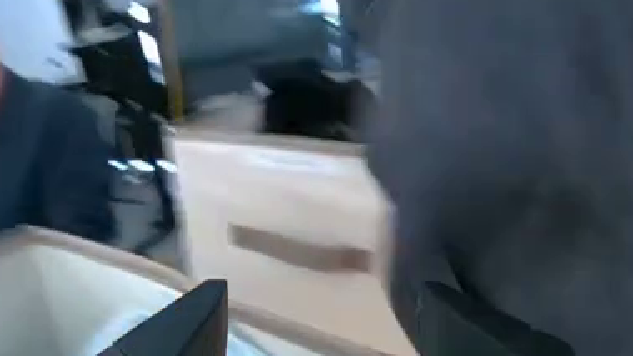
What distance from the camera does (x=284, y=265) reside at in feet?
1.760

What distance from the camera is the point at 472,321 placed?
83 mm

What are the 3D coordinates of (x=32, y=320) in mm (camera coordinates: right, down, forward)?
(-213, 107, 378)

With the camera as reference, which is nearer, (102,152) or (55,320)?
(55,320)

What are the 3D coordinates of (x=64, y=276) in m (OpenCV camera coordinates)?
(-0.176, 0.069, 0.356)

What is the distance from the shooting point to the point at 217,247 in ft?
1.846

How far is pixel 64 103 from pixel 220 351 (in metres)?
1.148

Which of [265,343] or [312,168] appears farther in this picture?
[312,168]

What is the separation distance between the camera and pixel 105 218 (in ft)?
3.456

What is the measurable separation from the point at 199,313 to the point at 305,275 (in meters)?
0.452

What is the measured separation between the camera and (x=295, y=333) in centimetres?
24.7

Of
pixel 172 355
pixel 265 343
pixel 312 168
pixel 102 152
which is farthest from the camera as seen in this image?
pixel 102 152

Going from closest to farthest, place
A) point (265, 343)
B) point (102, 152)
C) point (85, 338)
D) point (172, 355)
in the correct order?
point (172, 355) → point (265, 343) → point (85, 338) → point (102, 152)

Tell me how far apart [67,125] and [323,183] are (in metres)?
0.794

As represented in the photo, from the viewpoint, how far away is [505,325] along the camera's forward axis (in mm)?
83

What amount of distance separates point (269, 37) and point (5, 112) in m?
2.467

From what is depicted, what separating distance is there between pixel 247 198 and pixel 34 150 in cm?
71.5

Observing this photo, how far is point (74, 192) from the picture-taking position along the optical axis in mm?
1031

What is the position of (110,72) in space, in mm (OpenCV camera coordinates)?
(-1078, -553, 2759)

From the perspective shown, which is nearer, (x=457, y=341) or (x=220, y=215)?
(x=457, y=341)

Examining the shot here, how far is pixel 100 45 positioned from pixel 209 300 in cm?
299.2

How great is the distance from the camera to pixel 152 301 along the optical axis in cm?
31.3

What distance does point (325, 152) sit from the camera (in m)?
0.476
